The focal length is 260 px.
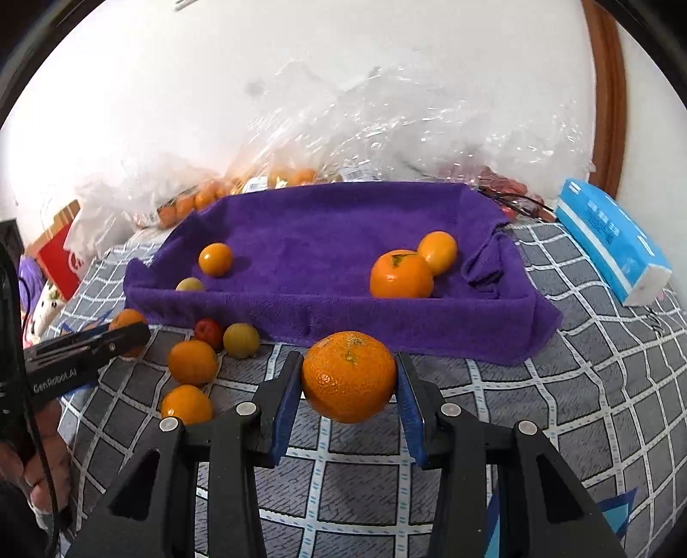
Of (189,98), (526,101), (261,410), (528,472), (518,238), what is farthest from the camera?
(189,98)

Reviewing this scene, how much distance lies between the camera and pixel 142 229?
41.5 centimetres

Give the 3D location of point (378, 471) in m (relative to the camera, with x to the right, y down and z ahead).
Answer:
(0.015, 0.087, 0.107)

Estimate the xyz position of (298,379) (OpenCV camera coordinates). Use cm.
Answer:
(-2.0, 3.6, 10.3)

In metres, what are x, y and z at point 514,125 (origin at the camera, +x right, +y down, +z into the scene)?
(0.289, -0.290, 0.327)

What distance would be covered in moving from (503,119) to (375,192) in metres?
0.297

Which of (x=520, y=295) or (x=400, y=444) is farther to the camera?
(x=520, y=295)

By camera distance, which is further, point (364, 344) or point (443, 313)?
point (443, 313)

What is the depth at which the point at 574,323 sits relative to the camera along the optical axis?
0.148 metres

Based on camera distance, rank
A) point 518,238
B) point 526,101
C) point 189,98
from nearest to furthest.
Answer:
point 518,238 < point 526,101 < point 189,98

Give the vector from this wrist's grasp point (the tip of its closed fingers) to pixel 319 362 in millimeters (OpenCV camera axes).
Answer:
(-13, -8, -25)

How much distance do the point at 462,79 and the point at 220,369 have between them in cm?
50.5

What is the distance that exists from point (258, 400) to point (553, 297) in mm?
228

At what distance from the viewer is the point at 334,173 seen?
1.074ft

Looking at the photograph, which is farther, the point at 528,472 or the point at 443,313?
the point at 443,313

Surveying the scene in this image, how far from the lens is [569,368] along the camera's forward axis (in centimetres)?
12.2

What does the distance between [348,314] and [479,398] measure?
0.090 metres

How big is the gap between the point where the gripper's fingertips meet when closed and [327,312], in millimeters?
37

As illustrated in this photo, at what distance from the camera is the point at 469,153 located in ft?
0.995

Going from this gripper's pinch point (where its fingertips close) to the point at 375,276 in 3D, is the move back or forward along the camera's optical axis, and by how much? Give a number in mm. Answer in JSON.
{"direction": "forward", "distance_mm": 44}

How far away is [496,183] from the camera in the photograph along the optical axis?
29.5 centimetres

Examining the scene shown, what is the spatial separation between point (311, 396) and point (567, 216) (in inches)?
12.78

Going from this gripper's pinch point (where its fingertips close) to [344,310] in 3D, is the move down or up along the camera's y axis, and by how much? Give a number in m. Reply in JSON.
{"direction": "up", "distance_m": 0.026}

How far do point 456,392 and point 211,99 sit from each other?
0.580 m

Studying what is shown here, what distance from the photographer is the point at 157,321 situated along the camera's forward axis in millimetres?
196

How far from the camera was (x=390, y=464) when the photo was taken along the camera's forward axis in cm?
11.0

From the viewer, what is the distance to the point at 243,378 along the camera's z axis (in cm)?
15.9
